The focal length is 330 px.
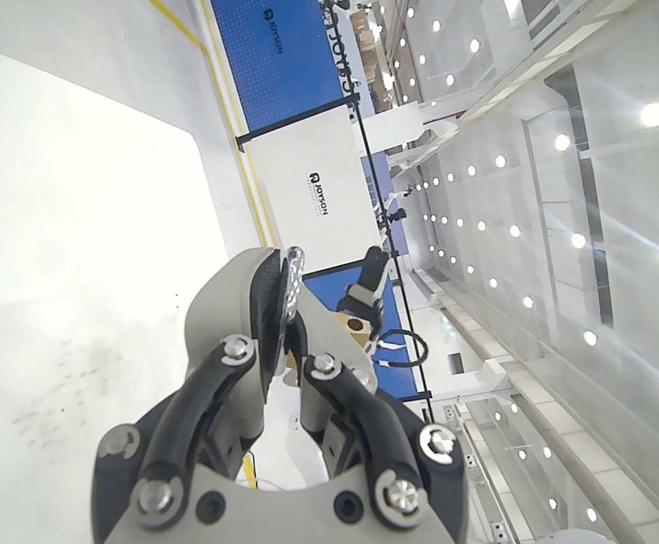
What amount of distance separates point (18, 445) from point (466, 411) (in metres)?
9.574

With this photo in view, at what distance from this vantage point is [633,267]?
20.948 feet

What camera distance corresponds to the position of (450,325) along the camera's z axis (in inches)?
334.40

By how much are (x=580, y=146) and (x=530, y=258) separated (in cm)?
244.6

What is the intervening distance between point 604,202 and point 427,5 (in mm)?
6168

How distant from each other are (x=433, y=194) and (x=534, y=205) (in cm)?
231.3

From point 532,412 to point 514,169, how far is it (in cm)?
542.8

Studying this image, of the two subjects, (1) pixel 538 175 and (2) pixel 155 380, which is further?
(1) pixel 538 175

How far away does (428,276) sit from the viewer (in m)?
9.362

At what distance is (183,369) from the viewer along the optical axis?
423mm

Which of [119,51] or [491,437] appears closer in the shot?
[119,51]

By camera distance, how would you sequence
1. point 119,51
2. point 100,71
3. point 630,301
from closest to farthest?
1. point 100,71
2. point 119,51
3. point 630,301

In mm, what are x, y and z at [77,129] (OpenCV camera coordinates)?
(-271, -155, 319)

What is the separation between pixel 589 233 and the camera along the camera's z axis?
7.040m

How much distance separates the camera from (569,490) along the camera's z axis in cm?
677.2

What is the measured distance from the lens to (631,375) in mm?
6826

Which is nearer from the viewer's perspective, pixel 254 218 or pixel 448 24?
pixel 254 218

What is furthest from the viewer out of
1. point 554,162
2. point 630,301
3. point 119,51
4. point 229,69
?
point 554,162

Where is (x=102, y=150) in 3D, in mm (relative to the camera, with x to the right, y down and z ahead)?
(-265, -143, 352)

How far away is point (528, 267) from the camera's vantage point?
26.541 ft

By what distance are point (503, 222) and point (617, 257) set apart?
237.3 centimetres

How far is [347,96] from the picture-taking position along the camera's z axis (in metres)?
2.811

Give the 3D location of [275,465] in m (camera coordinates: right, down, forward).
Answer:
(-0.388, 1.416, 2.317)
